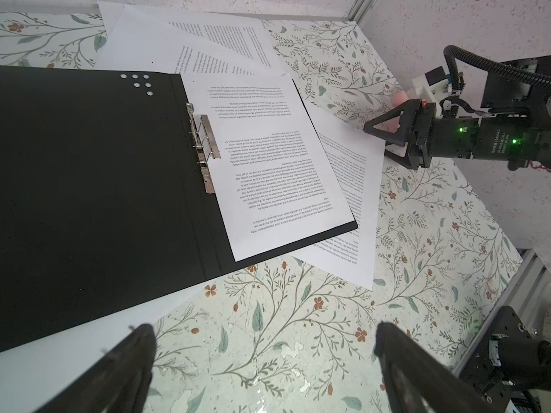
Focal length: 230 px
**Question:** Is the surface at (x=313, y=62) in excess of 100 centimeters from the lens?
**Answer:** nope

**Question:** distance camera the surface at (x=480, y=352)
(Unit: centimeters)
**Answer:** ~38.1 centimeters

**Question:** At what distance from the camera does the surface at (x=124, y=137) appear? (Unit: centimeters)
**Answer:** ~29.8 centimeters

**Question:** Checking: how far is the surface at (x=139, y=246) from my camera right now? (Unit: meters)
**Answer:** ~0.259 meters

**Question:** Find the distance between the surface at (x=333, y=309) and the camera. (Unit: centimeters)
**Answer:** ~32.2 centimeters

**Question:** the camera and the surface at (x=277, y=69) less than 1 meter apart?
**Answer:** yep

